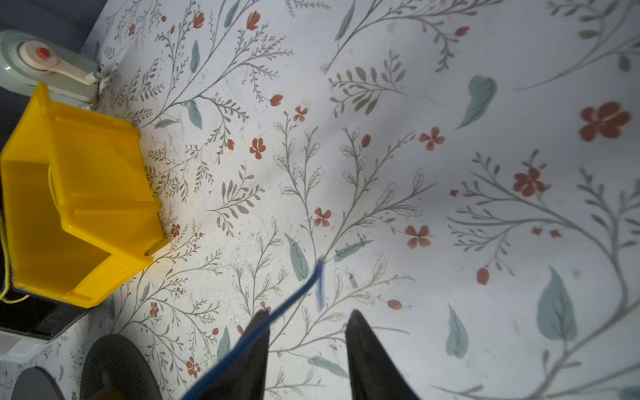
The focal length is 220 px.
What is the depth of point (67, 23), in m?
0.347
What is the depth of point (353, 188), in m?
0.153
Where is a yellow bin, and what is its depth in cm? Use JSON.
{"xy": [85, 235], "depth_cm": 17.7}
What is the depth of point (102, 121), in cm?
23.2
